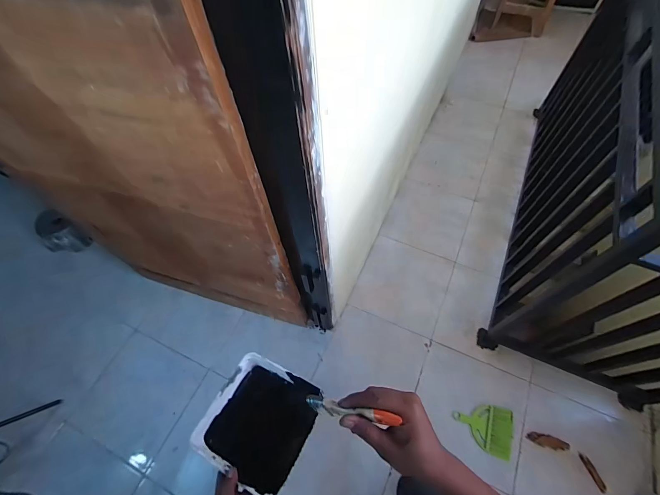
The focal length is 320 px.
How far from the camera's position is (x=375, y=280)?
1.43 metres

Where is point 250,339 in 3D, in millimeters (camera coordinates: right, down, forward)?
(-332, 388, 1358)

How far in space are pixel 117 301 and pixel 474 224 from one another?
168.4 cm

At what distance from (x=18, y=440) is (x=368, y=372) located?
1318 mm

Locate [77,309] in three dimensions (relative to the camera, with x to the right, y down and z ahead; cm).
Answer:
(-113.1, 27.9, 145.4)

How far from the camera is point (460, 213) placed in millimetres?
1601

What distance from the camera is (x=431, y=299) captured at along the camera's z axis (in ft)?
4.55

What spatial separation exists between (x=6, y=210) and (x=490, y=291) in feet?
8.19

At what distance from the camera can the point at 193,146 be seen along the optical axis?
20.94 inches

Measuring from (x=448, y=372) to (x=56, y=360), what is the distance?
1605 mm

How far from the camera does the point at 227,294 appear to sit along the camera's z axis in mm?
1248

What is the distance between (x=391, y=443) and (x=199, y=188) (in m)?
0.54

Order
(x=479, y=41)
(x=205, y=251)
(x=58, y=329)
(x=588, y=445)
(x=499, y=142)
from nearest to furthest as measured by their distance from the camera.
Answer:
1. (x=205, y=251)
2. (x=588, y=445)
3. (x=58, y=329)
4. (x=499, y=142)
5. (x=479, y=41)

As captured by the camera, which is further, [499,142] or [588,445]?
[499,142]

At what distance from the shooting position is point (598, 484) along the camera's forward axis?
3.532 ft

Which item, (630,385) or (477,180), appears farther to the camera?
(477,180)

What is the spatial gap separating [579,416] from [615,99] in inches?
42.26

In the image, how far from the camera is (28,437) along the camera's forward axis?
1.20 m

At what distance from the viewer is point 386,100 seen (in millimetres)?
1230

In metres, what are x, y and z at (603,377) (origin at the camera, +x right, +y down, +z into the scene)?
(1.040, 0.496, 1.235)

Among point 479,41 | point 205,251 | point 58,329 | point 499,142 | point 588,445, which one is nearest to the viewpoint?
point 205,251

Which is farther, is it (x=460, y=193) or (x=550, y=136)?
(x=460, y=193)

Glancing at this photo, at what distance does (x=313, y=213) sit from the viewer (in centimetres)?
63.4
